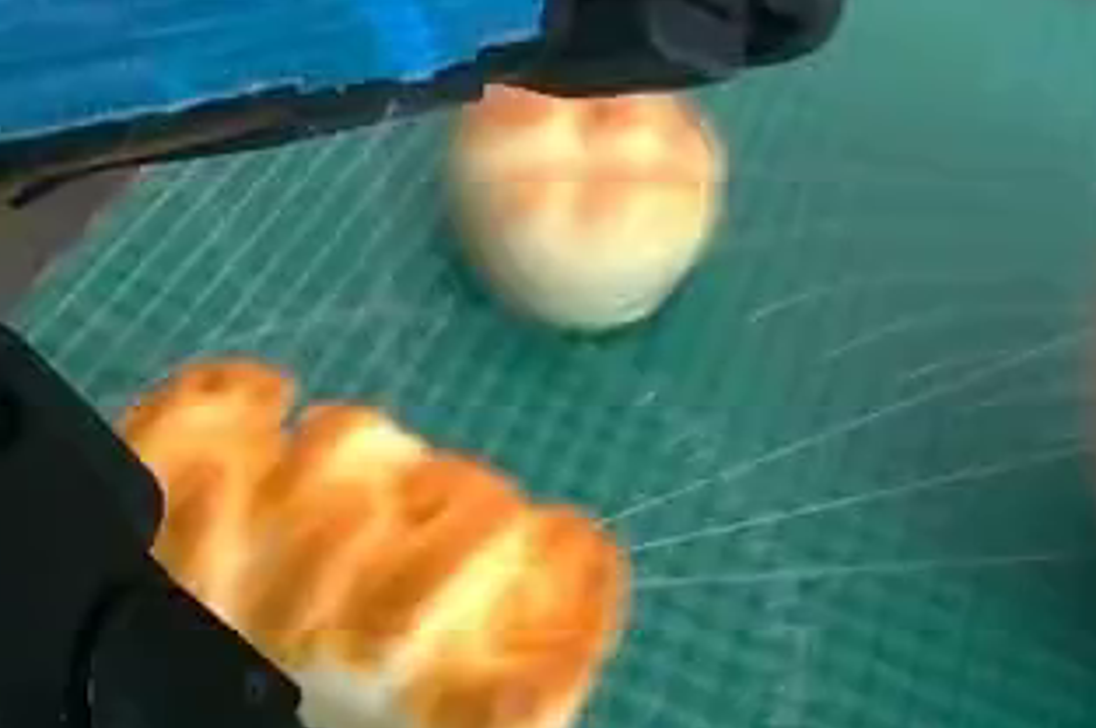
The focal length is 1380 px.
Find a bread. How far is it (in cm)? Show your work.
Location: (586, 204)
Edge pixels: (454, 205), (717, 217)
Apparent size = √((717 − 454)² + (217 − 205)²) = 263 px
Actual size ≈ 7.0 cm
Distance = focal length × actual size / apparent size = 1380 × 7.0 / 263 = 36.7 cm
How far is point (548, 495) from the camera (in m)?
0.334
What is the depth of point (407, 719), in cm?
25.9
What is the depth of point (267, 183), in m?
0.400
